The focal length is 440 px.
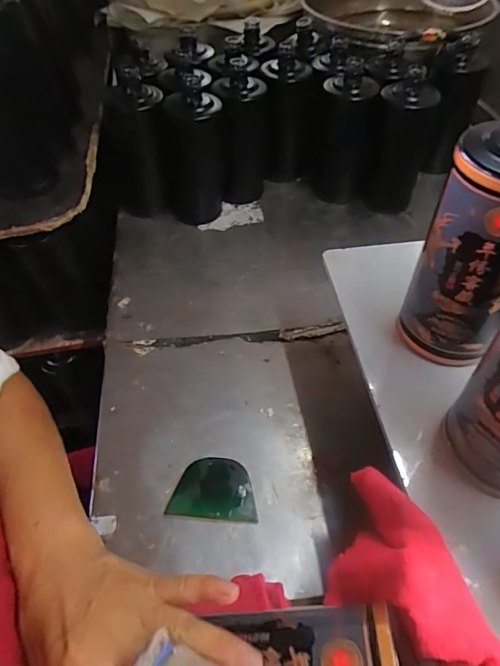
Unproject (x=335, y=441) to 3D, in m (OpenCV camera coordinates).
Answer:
(0.086, 0.110, 0.447)

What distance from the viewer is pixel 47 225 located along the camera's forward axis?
50.9 centimetres

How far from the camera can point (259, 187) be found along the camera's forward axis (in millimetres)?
707

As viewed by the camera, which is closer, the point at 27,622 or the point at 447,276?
the point at 27,622

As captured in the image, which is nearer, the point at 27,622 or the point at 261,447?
the point at 27,622

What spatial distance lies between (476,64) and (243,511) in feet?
2.247

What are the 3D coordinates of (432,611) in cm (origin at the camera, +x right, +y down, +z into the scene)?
(9.6, 14.6, 23.1)

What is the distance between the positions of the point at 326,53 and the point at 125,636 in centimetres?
75.6

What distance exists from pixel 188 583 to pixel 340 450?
225 mm

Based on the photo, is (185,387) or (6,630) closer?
(6,630)

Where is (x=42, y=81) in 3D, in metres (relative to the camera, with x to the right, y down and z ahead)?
(-0.268, -0.325, 0.570)

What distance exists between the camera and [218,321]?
564 millimetres

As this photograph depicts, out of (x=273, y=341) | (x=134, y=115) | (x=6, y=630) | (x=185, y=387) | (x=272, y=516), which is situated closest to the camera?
(x=6, y=630)

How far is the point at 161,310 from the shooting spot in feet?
1.868

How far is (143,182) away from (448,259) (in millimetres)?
552

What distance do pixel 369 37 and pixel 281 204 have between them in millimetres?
276

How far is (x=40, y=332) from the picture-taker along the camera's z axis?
2.183 ft

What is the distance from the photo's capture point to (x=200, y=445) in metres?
0.447

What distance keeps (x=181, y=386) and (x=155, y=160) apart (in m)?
0.381

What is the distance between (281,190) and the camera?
75.3 centimetres

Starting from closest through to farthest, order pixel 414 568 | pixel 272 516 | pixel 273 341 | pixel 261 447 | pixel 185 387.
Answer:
pixel 414 568
pixel 272 516
pixel 261 447
pixel 185 387
pixel 273 341

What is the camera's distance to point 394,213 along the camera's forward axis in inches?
27.59

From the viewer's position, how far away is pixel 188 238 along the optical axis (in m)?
0.675
